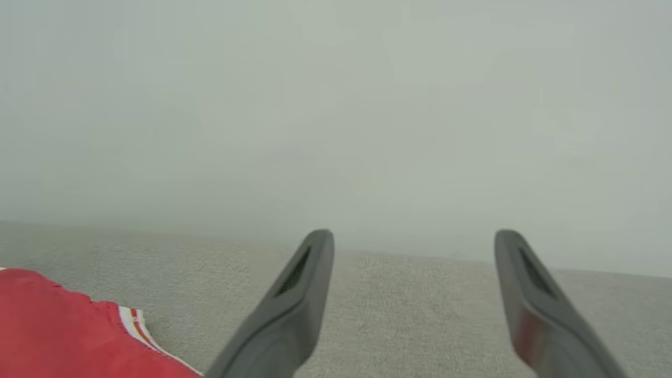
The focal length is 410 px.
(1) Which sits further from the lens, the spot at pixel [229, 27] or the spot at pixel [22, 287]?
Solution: Comparing how far the spot at pixel [22, 287] and the spot at pixel [229, 27] are from the camera, the farther is the spot at pixel [229, 27].
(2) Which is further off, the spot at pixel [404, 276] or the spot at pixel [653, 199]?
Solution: Checking the spot at pixel [404, 276] against the spot at pixel [653, 199], the farther from the camera turns out to be the spot at pixel [653, 199].
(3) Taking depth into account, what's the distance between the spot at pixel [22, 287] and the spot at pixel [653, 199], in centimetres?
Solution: The actual distance between the spot at pixel [22, 287] and the spot at pixel [653, 199] is close to 66.0cm.
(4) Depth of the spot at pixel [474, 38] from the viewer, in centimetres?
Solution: In camera coordinates, the spot at pixel [474, 38] has a depth of 48.5cm.
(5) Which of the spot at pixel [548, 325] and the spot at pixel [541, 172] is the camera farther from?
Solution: For the spot at pixel [548, 325] versus the spot at pixel [541, 172], the deeper object is the spot at pixel [541, 172].
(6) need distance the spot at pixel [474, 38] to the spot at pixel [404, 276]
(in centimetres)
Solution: The distance separating the spot at pixel [474, 38] and the spot at pixel [404, 276] is roughly 30.5cm.
